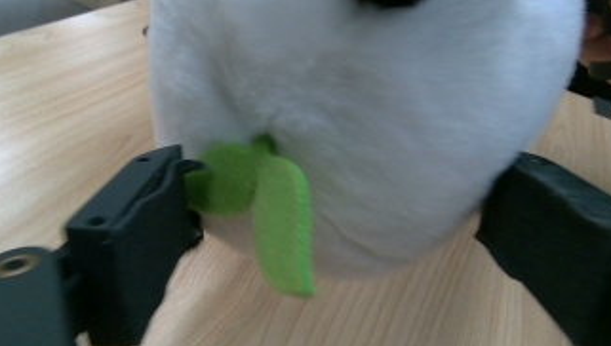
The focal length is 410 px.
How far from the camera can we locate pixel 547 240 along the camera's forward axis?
0.255 ft

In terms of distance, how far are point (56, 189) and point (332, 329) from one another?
0.18 metres

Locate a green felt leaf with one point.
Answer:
(271,210)

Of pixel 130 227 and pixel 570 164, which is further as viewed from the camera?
pixel 570 164

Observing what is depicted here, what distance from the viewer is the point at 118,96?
32.4 cm

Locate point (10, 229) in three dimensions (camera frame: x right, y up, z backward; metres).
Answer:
(-0.158, -0.030, -0.215)

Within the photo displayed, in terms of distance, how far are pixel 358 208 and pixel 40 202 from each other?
22.0 cm

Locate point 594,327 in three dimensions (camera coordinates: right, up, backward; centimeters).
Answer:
(4.8, -2.6, -7.0)

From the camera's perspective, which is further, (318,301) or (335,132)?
(318,301)

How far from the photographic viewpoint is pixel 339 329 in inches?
8.30

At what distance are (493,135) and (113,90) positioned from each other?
320 mm

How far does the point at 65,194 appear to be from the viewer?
239mm

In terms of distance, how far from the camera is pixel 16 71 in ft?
1.05

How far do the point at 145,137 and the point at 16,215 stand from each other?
0.316 ft

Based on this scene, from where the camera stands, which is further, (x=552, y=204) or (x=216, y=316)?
(x=216, y=316)

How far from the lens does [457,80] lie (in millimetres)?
73

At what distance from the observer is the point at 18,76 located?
1.037 feet

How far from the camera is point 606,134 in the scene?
438 millimetres
